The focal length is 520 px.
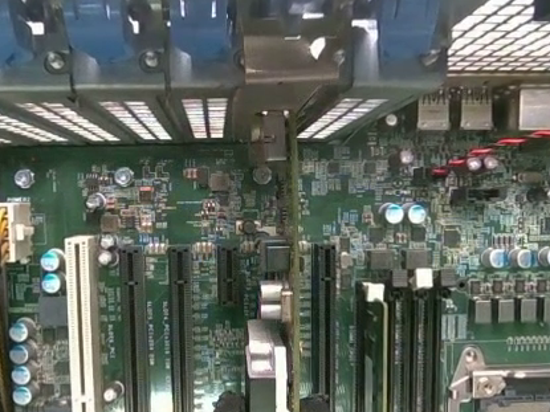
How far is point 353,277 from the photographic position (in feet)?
0.754

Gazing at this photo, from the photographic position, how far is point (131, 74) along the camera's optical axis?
0.375ft

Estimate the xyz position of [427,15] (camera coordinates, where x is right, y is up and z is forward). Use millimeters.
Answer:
(29, 37, 105)

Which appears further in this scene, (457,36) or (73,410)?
(73,410)

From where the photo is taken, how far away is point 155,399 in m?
0.220

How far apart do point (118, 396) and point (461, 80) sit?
0.622 ft

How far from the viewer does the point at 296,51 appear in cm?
11.7

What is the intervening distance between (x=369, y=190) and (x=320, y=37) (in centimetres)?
12.1

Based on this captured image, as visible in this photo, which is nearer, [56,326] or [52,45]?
[52,45]

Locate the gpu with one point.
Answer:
(268, 372)

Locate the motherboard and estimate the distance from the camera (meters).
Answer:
(179,194), 0.223 meters

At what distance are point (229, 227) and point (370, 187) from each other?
6.3 cm

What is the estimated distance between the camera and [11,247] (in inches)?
7.60

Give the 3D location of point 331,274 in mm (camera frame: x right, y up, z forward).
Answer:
(24, -30, 225)

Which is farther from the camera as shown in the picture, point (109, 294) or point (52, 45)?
point (109, 294)

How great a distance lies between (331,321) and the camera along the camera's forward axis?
0.743 feet

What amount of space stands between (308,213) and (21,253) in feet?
0.393

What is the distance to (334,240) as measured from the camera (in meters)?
0.229

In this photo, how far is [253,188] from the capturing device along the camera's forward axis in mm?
226
